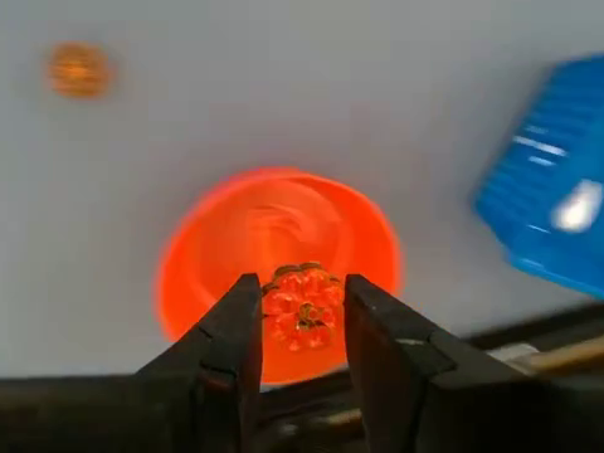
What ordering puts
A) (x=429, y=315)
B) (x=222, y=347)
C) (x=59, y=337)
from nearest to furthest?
(x=222, y=347), (x=59, y=337), (x=429, y=315)

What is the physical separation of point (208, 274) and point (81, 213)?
0.074 metres

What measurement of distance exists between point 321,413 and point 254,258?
0.119 metres

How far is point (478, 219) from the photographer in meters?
0.257

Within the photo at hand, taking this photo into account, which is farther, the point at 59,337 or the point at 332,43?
the point at 59,337

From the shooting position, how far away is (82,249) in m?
0.209

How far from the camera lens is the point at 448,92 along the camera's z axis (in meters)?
0.218

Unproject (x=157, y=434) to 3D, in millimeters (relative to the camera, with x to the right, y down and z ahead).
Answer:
(-13, 18, 35)

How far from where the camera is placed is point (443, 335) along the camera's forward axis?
7.2 cm

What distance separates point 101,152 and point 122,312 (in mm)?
96

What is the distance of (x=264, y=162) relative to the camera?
0.696ft

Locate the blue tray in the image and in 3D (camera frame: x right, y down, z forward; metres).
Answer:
(595, 206), at (0.182, -0.012, 0.271)

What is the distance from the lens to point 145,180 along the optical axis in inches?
7.93

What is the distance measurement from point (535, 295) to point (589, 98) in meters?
0.147

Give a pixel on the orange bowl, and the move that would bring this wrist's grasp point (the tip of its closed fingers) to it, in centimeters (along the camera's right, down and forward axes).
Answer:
(276,257), offset (-1.5, -0.1, 12.1)

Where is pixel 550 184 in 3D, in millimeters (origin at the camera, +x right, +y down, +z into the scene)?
(115, -20, 200)

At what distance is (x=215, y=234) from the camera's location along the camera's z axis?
8.54 inches

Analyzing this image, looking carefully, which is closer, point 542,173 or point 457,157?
point 542,173

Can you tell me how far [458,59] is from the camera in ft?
0.694
